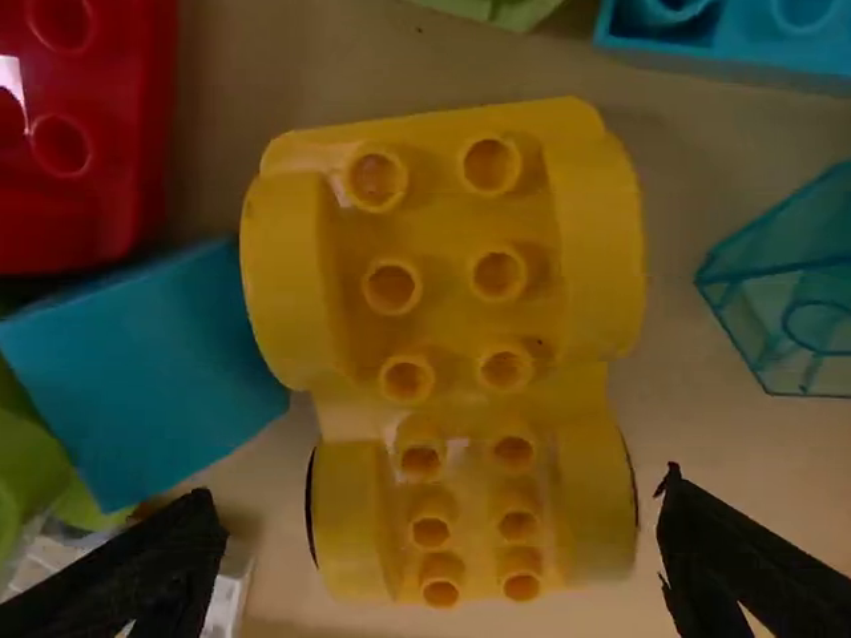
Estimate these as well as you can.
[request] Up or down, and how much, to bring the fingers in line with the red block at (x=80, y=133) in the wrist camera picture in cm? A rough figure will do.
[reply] 6 up
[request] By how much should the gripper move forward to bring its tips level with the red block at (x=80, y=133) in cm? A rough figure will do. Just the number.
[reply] 1
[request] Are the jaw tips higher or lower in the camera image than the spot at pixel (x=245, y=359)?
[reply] lower
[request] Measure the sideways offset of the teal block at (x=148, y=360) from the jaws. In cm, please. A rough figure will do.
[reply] 5 to the left
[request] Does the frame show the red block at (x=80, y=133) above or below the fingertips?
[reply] above
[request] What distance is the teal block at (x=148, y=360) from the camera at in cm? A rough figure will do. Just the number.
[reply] 8
